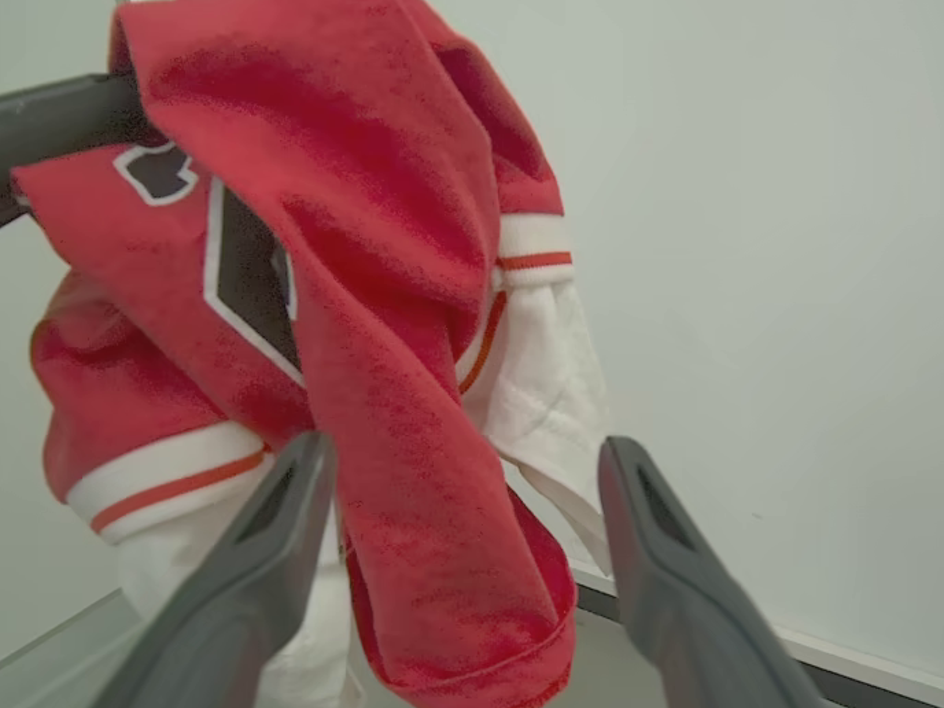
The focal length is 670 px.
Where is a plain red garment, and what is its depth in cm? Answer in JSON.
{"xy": [328, 95], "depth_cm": 12.1}
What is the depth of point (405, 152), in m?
0.125
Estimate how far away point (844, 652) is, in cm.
65.0
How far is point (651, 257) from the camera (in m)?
0.620
